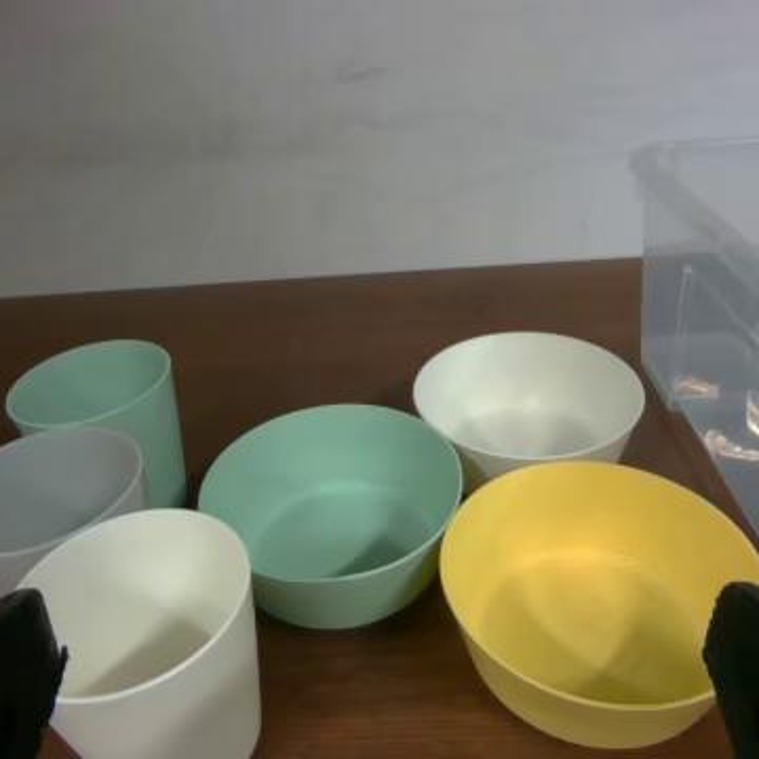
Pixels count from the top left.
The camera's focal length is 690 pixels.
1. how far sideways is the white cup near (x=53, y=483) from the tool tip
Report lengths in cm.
Left by 14.7 cm
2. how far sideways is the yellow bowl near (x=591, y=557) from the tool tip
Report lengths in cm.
Right by 9.3 cm
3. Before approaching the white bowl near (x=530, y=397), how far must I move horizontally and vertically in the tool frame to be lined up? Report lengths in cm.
Right by 8.5 cm and down by 12.0 cm
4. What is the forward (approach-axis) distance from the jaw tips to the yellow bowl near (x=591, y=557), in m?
0.177 m
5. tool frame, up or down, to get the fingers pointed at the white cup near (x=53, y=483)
Down
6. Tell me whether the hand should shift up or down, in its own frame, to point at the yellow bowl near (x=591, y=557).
Down
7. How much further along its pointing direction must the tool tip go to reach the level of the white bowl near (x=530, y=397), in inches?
11.8 in
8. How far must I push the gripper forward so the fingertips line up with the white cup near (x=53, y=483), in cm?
17.7 cm
